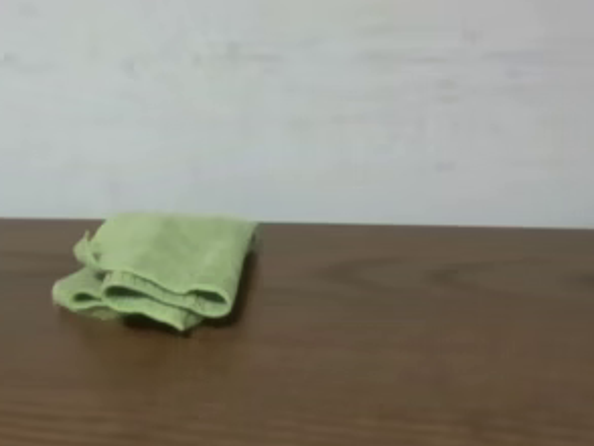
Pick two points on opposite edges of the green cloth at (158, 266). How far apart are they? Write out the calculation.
True size ≈ 12.6 cm
Endpoints: (75, 254), (237, 279)
Size in the image = √((237 - 75)² + (279 - 254)²) = 164 px
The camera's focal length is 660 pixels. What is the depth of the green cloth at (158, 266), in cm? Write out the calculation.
Depth = focal length · true size / size in the image = 660 · 12.6 / 164 = 50.7 cm
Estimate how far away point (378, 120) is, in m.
0.599
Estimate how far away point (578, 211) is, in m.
0.611
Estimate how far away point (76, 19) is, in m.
0.597
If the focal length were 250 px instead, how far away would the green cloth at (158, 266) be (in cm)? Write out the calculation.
Depth = focal length · true size / size in the image = 250 · 12.6 / 164 = 19.2 cm
